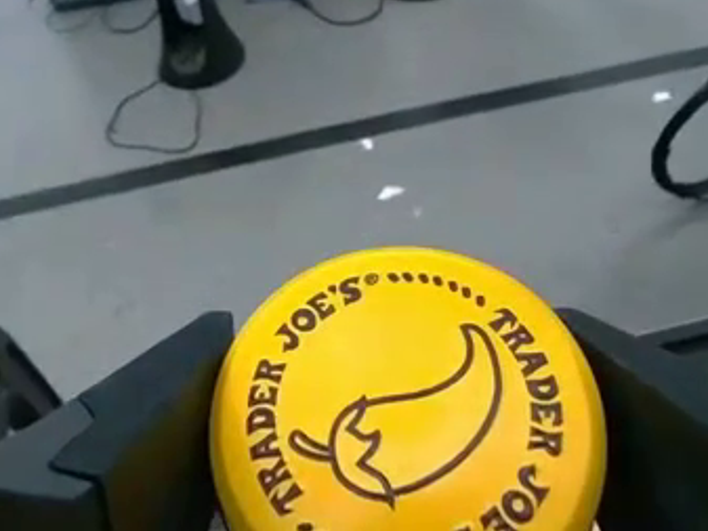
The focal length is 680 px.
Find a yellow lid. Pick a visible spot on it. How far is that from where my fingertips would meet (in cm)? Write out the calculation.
Where the fingertips would meet: at (384, 350), depth ≈ 11.0 cm
Yellow lid: at (410, 420), depth ≈ 7.6 cm
Ahead = object depth − fingertip depth = 7.6 − 11.0 = -3.4 cm
Right of the fingertips ≈ 0.0 cm
Down from the fingertips ≈ 0.2 cm
Straight-line distance = √(ahead² + right² + down²) = √((-3.4)² + 0.0² + 0.2²) = 3.4 cm
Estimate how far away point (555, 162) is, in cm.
156.7
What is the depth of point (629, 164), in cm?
153.9
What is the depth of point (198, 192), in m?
1.606
